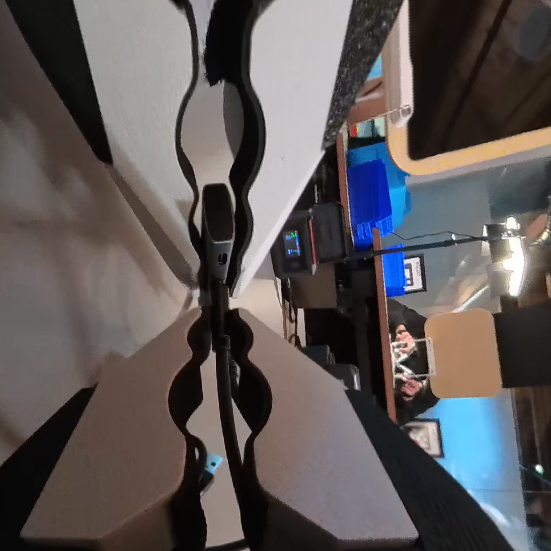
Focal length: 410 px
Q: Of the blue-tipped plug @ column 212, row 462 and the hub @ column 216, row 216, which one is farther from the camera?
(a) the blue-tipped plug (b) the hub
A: a
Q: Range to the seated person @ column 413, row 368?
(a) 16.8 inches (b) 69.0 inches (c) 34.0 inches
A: b
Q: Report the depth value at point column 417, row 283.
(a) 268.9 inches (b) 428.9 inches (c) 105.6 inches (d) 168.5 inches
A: c
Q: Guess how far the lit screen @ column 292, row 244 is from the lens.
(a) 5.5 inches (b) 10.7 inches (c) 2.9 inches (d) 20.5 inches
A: d
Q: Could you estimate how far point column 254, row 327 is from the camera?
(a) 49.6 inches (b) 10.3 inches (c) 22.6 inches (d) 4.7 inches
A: d
